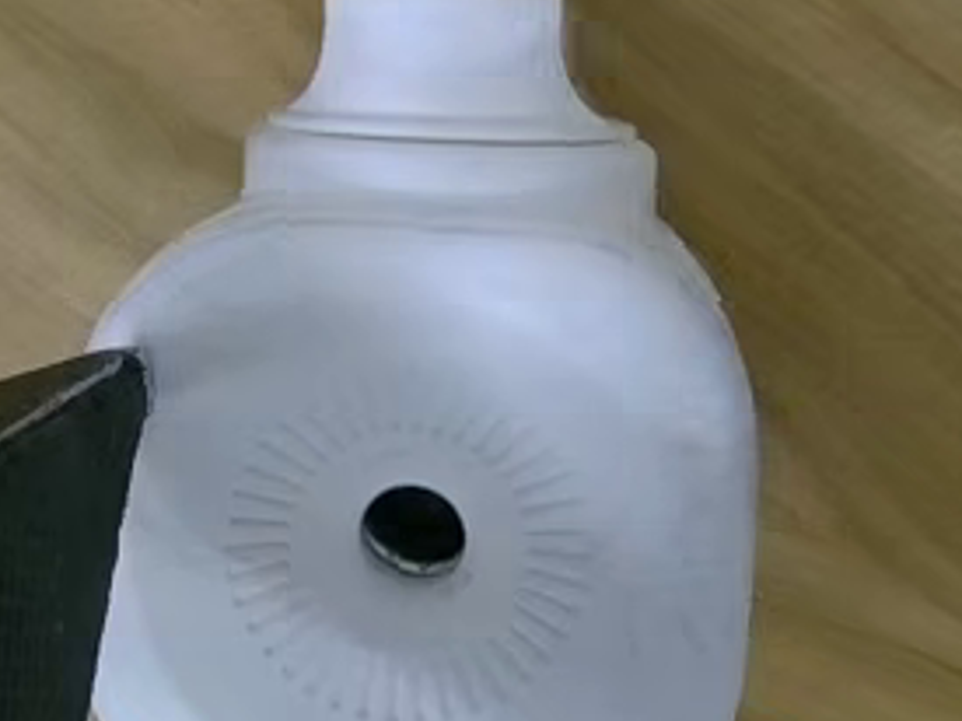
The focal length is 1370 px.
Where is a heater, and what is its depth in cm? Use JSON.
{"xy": [435, 544], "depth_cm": 10.5}
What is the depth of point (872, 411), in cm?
14.9
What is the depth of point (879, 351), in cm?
14.8
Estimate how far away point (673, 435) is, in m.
0.10
